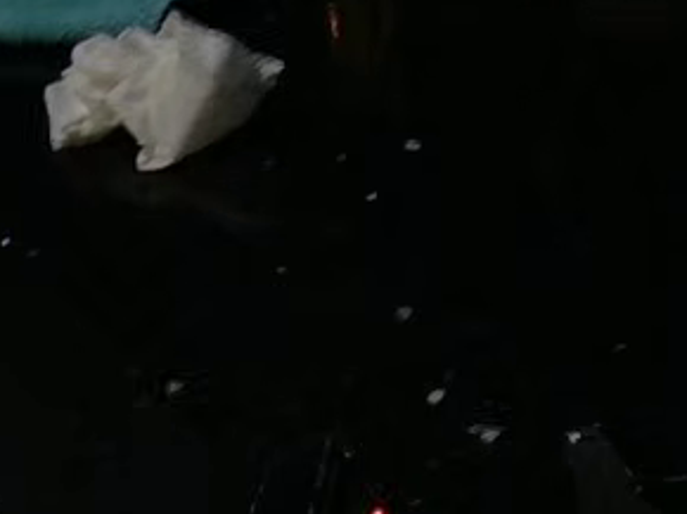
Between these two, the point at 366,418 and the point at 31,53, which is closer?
the point at 366,418

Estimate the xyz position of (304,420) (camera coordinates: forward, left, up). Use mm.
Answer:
(179, 7, -31)

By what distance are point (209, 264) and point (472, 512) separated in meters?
0.093

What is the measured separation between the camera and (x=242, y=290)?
8.32 inches

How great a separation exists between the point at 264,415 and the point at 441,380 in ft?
0.113

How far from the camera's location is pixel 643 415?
0.170 meters

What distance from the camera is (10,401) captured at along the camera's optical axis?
193mm

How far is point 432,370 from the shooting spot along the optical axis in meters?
0.186

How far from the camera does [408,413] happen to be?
17.8 centimetres

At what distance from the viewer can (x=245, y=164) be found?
0.813 ft

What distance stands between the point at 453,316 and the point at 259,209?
60 millimetres

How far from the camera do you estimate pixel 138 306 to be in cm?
21.1

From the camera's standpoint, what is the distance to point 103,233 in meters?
0.234

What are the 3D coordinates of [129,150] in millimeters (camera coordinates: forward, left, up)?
(261, 57, 28)

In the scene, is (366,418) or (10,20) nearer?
(366,418)

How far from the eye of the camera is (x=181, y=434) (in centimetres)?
18.1

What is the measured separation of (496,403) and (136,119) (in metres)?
0.130

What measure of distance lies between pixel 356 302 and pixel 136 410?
50mm

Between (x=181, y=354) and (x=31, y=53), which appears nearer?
(x=181, y=354)

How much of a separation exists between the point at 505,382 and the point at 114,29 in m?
0.189

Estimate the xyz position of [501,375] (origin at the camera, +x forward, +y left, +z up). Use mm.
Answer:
(183, -30, -23)
